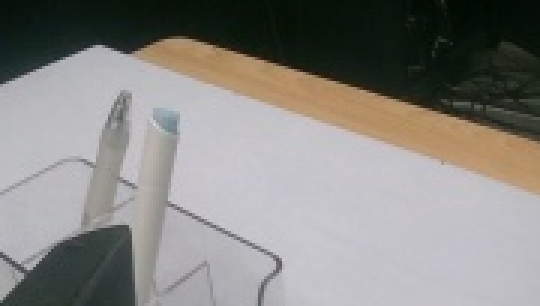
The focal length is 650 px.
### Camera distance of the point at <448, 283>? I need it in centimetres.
36.0 cm, roughly.

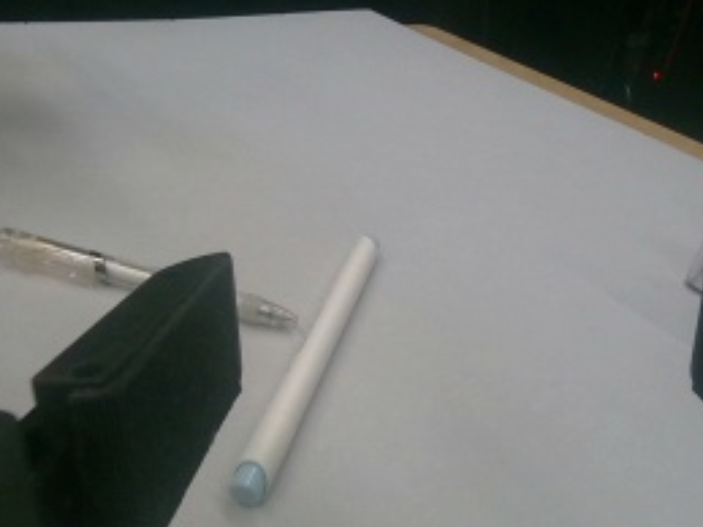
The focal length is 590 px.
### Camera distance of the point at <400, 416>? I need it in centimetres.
21.9 cm, roughly.

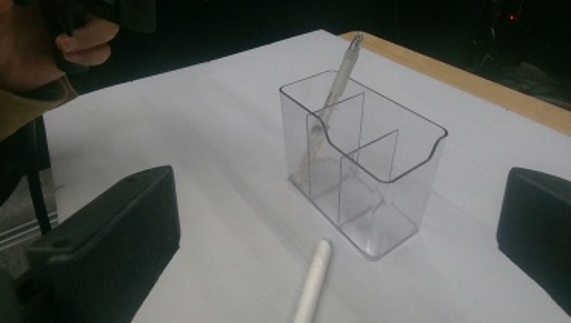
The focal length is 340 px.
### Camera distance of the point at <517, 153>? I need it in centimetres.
35.4 cm, roughly.

